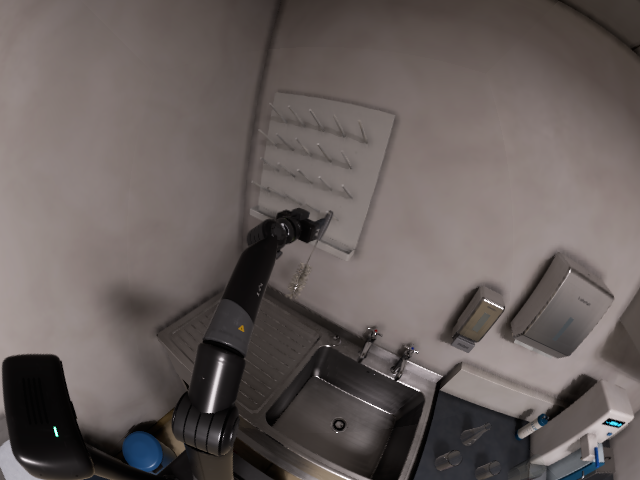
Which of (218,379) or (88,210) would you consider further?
(88,210)

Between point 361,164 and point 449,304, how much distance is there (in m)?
0.623

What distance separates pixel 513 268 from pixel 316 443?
3.643 ft

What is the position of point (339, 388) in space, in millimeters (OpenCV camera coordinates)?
(106, 805, 1163)

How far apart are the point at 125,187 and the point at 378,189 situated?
0.852 metres

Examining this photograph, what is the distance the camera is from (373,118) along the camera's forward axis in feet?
2.413

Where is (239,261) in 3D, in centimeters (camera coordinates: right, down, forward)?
(-15.7, 4.2, 46.0)

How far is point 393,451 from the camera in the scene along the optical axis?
77.2 centimetres

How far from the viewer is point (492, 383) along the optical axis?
0.777 m

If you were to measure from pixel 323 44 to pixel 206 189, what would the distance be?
0.736 meters

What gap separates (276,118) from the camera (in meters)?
0.908

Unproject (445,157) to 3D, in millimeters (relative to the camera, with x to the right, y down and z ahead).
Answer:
(398, -262, 681)

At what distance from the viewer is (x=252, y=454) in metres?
1.139

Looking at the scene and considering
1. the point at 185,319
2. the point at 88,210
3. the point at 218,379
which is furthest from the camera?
the point at 185,319

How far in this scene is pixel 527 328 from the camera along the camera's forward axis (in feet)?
1.908

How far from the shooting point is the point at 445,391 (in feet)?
3.000

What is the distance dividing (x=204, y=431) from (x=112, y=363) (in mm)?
893

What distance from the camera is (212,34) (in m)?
0.576

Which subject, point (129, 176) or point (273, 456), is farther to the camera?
point (273, 456)

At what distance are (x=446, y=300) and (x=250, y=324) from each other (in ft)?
2.485

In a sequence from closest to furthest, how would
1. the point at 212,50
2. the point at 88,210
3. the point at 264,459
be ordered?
the point at 88,210
the point at 212,50
the point at 264,459

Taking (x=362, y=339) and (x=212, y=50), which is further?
(x=362, y=339)

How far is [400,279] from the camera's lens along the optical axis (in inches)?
35.75
